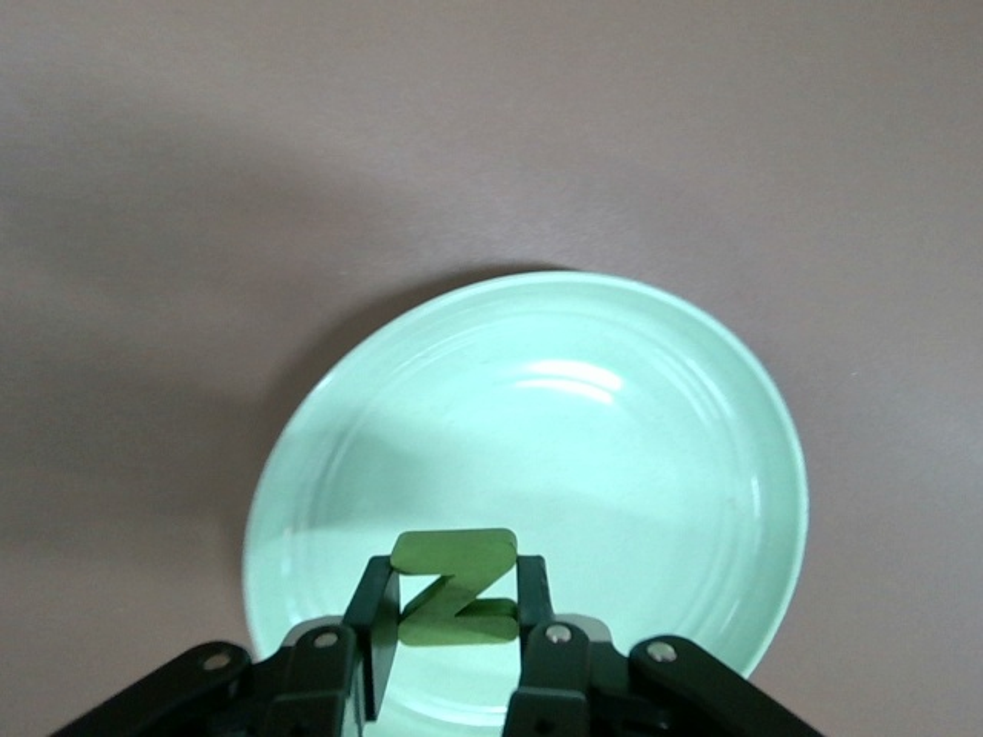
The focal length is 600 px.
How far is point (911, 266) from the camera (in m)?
0.235
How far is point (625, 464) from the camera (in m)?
0.225
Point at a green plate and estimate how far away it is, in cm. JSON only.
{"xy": [575, 410], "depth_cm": 21.6}
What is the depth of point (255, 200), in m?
0.184
